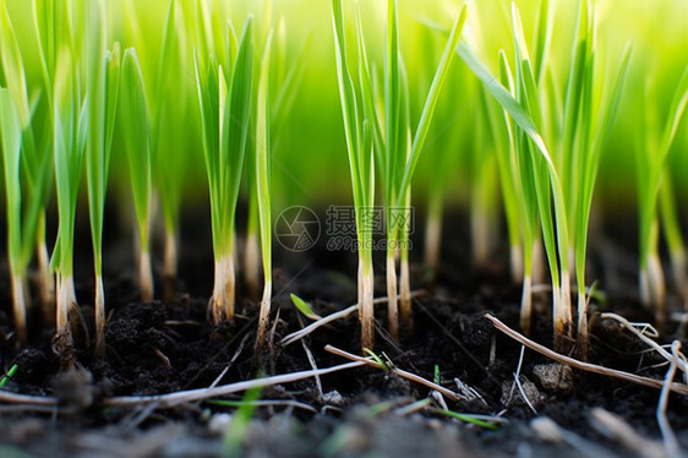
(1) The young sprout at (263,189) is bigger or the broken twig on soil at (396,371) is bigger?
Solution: the young sprout
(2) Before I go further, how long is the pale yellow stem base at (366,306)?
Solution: 0.024 m
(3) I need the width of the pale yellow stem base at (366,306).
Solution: 0.004 m
